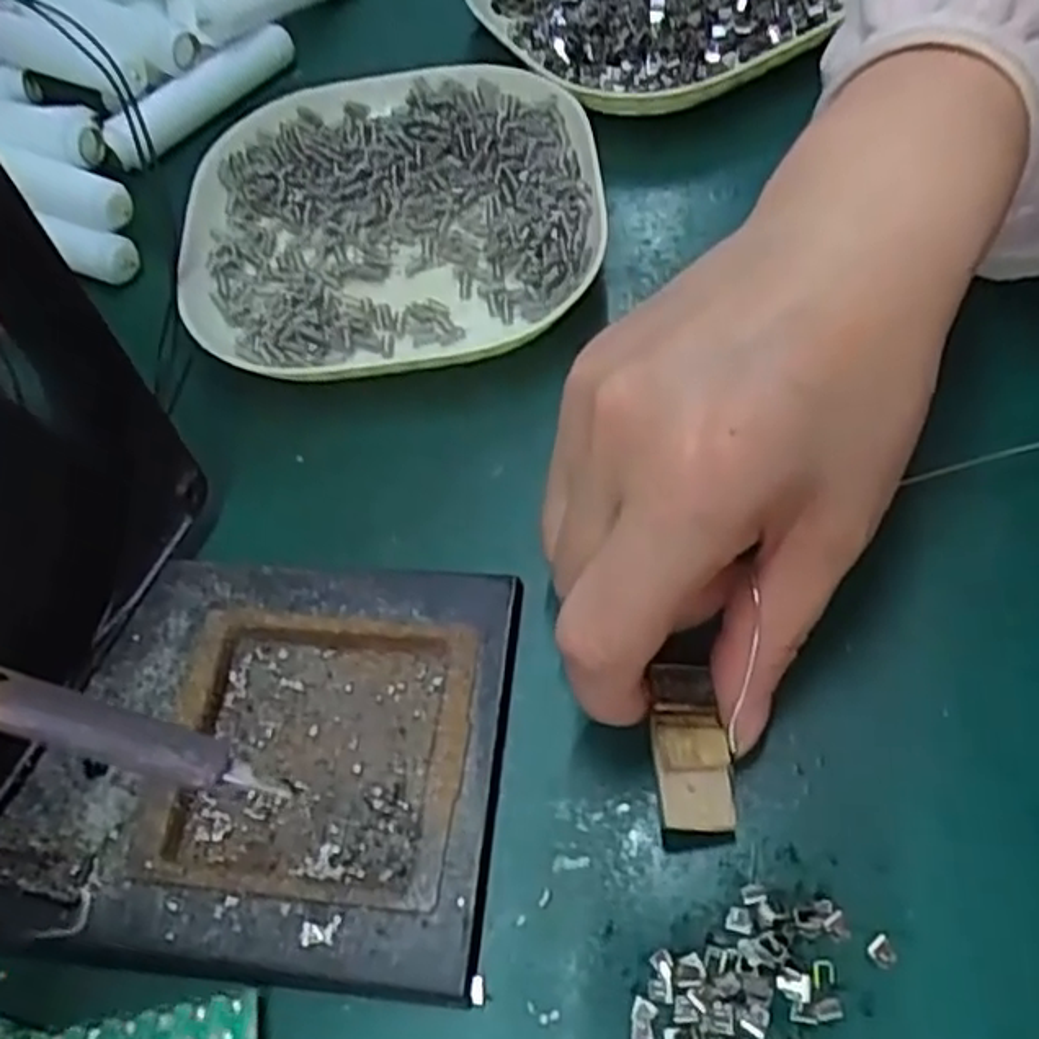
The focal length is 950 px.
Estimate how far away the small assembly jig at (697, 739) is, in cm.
22.3
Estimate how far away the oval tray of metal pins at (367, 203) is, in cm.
33.0
